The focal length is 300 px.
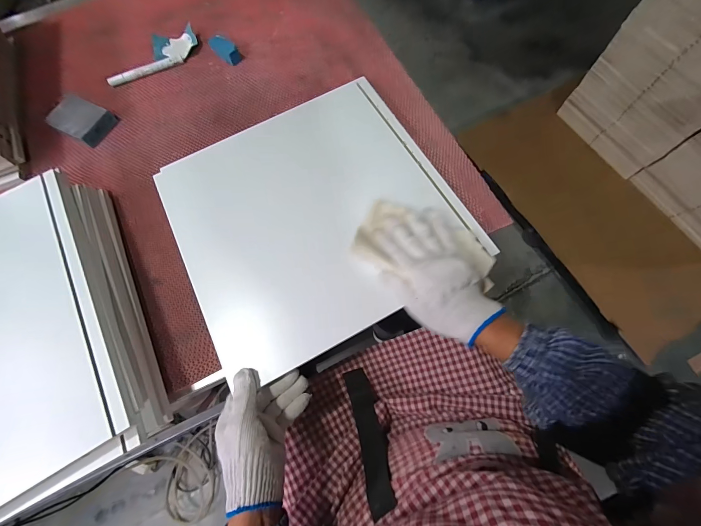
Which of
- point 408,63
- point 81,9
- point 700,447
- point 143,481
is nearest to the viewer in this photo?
point 700,447

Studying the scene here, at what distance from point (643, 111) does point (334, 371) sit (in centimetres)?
117.7

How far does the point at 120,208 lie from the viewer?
501 mm

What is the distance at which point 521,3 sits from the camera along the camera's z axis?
154.8 cm

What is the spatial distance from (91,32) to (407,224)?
808 millimetres

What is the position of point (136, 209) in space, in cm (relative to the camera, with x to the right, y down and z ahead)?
(-35.4, -8.8, 49.9)

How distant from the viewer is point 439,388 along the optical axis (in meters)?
0.453

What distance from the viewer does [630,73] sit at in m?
0.883

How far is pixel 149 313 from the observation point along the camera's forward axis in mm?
431

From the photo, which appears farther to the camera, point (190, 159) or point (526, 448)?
point (190, 159)

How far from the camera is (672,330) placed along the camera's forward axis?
898 mm

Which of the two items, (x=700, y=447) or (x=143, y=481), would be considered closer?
(x=700, y=447)

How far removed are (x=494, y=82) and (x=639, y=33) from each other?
23.47 inches

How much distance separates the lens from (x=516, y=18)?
62.74 inches

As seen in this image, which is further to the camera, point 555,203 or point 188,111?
point 555,203

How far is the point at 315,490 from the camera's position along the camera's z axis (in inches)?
15.41

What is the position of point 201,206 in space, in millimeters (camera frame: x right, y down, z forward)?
(-233, -89, 469)

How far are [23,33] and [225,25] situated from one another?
418 millimetres

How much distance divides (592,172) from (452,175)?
34.94 inches

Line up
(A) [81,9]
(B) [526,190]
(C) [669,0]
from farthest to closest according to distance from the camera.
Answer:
(B) [526,190] → (C) [669,0] → (A) [81,9]

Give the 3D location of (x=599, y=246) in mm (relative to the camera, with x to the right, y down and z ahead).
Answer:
(854, -58, 1034)

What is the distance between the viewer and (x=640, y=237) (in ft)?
3.057

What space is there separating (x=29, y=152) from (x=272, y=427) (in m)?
0.677
